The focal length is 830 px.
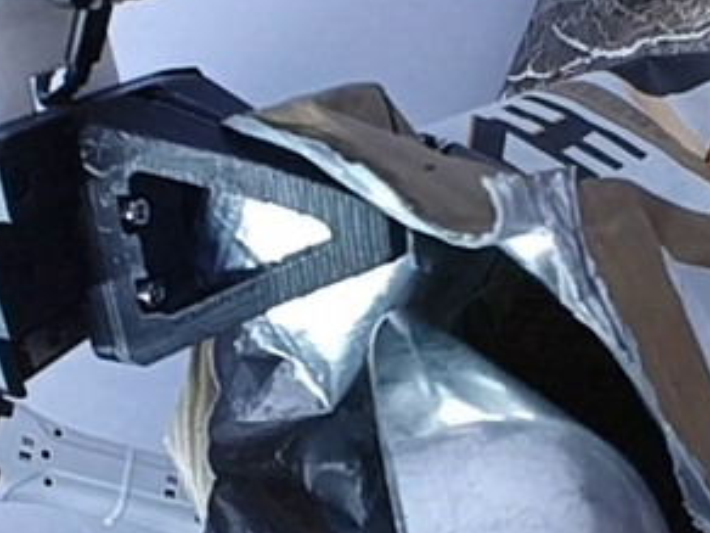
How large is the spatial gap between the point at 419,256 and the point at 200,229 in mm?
58

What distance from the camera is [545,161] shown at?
0.682 ft

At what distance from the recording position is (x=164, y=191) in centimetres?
19.9

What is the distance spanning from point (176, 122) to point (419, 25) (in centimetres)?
61.6

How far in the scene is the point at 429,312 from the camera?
19.5 cm

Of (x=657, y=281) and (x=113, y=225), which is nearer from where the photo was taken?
(x=657, y=281)

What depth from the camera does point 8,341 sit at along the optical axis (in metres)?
0.192

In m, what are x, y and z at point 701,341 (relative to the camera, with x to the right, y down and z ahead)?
(0.057, 0.012, 0.129)

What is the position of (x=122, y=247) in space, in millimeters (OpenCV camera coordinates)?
(-56, -5, 197)

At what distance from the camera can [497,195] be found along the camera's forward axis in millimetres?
133

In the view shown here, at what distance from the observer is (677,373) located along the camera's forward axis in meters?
0.120

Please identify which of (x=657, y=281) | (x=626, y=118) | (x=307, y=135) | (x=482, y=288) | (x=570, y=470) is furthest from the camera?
(x=626, y=118)

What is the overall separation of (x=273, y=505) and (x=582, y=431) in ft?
0.375

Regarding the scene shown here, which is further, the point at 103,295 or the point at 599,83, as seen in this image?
the point at 599,83

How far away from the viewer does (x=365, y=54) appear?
761 millimetres

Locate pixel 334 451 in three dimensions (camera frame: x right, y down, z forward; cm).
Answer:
(-0.6, 4.8, 21.4)

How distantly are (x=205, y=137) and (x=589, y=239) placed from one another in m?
0.097

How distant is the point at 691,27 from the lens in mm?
512

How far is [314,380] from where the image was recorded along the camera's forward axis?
0.695ft

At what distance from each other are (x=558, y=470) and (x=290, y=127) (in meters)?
0.096

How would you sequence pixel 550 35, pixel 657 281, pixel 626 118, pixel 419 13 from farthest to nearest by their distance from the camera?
pixel 419 13
pixel 550 35
pixel 626 118
pixel 657 281

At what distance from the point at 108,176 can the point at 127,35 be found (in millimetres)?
560

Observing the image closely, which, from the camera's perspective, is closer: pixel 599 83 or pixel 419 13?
pixel 599 83
